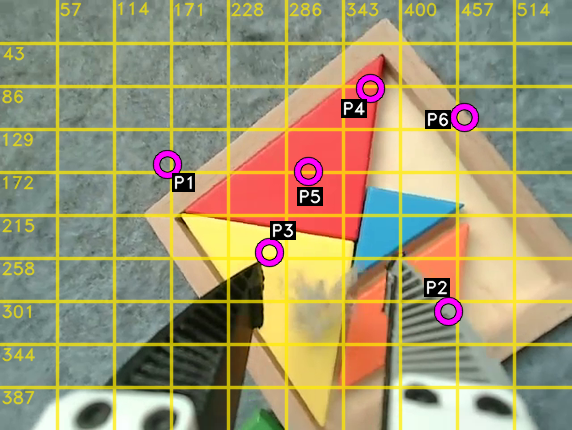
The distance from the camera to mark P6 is 5.7 inches.
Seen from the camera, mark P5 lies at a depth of 6.0 inches.
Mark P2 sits 3.9 inches from the camera.
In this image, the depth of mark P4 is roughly 5.9 inches.
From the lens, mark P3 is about 6.0 inches away.
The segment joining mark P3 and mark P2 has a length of 2.8 inches.
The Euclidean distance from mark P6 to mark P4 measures 1.4 inches.
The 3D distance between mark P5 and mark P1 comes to 2.4 inches.
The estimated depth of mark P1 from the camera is 6.7 inches.
